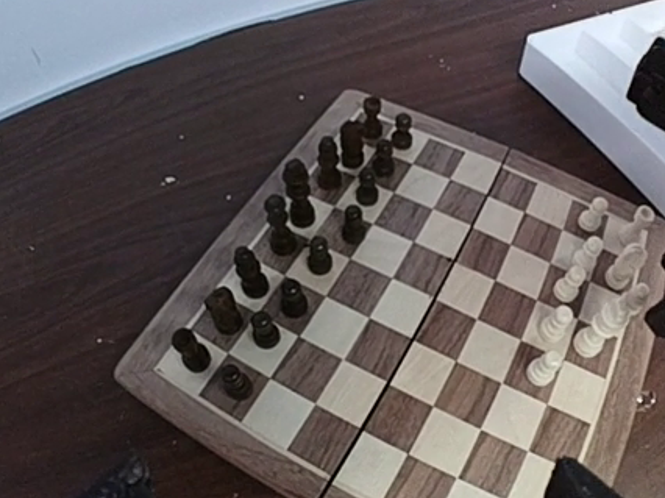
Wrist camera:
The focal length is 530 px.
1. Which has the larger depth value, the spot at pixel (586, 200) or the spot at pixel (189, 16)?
spot at pixel (189, 16)
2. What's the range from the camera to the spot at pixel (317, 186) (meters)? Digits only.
0.366
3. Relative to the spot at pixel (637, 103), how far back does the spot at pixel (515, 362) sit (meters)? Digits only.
0.127
